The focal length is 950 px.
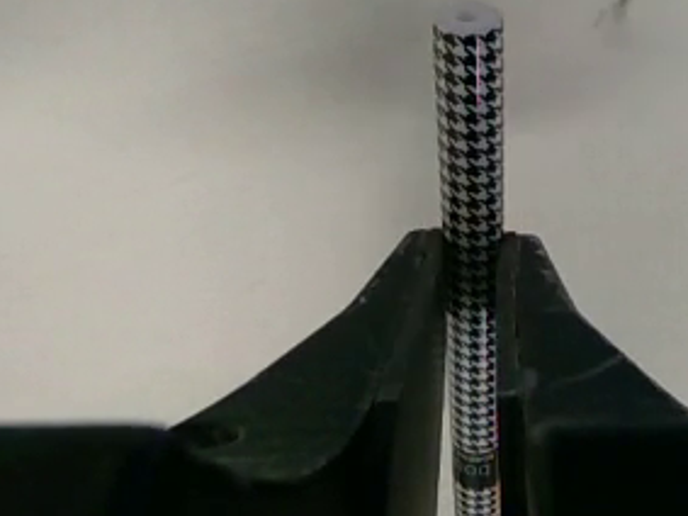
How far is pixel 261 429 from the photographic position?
79 millimetres

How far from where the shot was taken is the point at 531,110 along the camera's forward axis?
162 mm

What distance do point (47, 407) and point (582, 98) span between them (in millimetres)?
176

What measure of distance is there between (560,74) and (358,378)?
8.5cm

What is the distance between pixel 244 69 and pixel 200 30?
0.40 inches

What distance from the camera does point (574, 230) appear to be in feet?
0.581

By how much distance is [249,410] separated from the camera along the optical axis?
85 millimetres

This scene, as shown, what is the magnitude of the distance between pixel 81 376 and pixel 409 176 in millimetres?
118

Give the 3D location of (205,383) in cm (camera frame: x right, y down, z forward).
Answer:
(-3.2, 3.0, 24.4)

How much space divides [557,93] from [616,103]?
1.0 cm

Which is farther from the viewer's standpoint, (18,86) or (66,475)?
(18,86)

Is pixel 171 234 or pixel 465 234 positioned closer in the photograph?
pixel 465 234

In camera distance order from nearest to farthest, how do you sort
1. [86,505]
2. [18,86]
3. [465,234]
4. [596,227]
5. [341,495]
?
[86,505] < [341,495] < [465,234] < [596,227] < [18,86]

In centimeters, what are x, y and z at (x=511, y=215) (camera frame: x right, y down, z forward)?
(3.2, -0.8, 17.9)

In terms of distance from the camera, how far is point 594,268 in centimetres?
18.2

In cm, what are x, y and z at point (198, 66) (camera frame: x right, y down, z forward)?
(-2.6, -3.5, 18.0)

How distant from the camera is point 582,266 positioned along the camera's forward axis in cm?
18.2

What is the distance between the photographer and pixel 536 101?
161 mm

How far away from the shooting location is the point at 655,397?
0.081 metres

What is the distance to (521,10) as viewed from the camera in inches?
5.91

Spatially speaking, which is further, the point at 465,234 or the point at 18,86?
the point at 18,86

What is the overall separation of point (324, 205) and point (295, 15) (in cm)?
4.2

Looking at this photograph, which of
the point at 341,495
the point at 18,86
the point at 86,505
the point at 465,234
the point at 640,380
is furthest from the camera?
the point at 18,86
